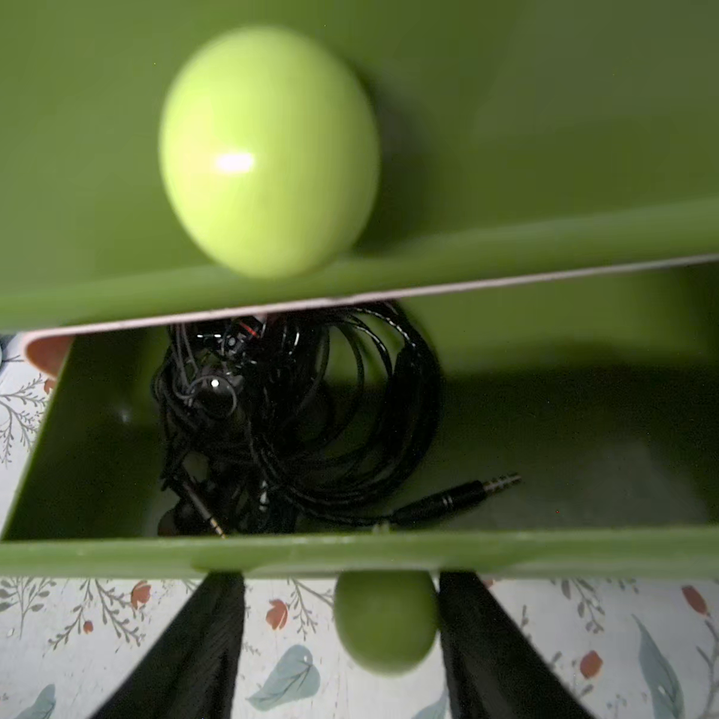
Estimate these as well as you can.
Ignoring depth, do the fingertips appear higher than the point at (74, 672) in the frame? yes
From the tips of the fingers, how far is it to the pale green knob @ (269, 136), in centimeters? 9.0
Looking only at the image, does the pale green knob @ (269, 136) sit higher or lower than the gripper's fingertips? higher
